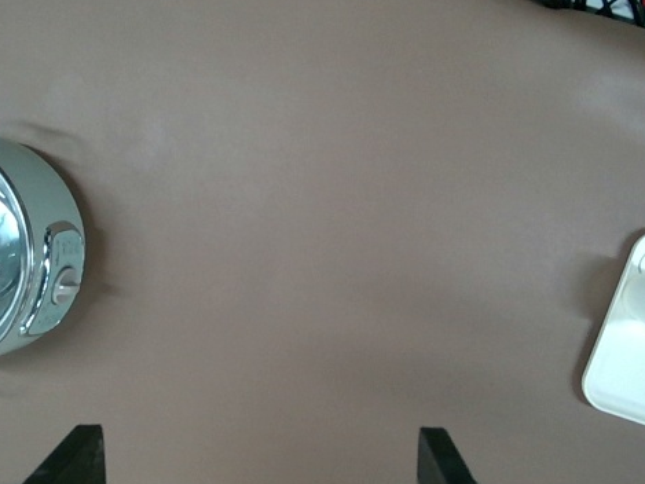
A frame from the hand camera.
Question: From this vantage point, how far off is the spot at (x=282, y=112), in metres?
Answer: The spot at (x=282, y=112) is at a depth of 0.612 metres.

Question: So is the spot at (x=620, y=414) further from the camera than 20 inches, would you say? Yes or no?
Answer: yes

